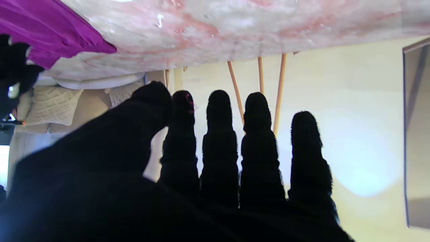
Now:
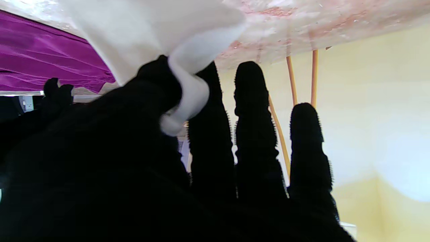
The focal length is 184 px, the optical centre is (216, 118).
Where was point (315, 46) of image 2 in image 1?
[285, 49]
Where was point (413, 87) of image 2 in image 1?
[361, 94]
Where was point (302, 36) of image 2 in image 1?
[275, 33]
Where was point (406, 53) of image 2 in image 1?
[358, 64]
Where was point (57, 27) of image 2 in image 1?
out of view
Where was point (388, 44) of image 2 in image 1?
[344, 55]
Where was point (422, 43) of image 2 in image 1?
[371, 57]
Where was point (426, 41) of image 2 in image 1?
[374, 55]
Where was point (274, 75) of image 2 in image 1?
[245, 74]
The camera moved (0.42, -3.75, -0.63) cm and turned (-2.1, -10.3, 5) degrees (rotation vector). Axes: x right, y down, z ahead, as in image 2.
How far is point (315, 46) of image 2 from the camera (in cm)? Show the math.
Same point in image 1: (285, 49)
Lens distortion: small
With the camera's turn undone = (285, 49) rotated by (2.1, 10.3, -5) degrees = (320, 27)
Disparity in y = 27 - 46 = -19 px
Pixels from centre = 27 - 118 = -91 px
Depth = (focal length * move down - pixels from centre * move ahead) / disparity = (184 * (-3.75) - (-91) * (-0.63)) / (-19) = (-690 - 57.33) / (-19) = -747.33 / (-19) = 39.3 cm
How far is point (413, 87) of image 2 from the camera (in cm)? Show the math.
Same point in image 1: (361, 94)
Lens distortion: too large to triangulate
Depth ~ 33.9 cm
